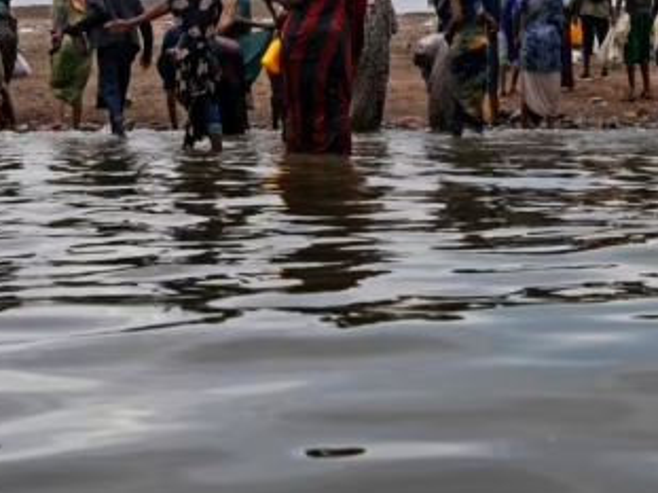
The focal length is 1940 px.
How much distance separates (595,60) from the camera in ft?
101

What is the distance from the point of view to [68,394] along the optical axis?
4.35 meters

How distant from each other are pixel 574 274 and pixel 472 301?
0.79m

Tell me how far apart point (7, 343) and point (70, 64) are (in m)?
17.6

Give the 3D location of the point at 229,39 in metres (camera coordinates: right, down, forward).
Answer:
(-0.90, -1.89, 17.71)

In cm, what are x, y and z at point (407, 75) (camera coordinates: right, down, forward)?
(127, -279, 3140)

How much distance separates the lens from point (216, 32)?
1725 cm

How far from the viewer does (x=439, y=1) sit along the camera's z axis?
2217 centimetres

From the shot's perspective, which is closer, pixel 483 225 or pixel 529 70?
pixel 483 225

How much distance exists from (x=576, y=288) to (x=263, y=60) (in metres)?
12.3

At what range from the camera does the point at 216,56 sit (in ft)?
56.7

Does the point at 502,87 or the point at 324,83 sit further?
the point at 502,87

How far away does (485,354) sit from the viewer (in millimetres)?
4722

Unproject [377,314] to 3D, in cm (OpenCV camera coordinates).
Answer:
(14, 19, 550)

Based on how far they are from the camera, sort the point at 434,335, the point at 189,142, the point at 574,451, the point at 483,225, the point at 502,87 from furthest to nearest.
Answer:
the point at 502,87 → the point at 189,142 → the point at 483,225 → the point at 434,335 → the point at 574,451

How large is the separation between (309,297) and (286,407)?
186 centimetres

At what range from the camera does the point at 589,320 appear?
5261 mm

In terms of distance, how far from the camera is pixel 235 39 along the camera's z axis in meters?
17.9

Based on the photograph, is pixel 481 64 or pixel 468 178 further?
pixel 481 64

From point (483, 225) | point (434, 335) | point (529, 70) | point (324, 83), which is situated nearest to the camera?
point (434, 335)

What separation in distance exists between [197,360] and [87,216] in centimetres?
480

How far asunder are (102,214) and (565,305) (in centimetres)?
440

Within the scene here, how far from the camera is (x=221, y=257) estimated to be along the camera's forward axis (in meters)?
7.28
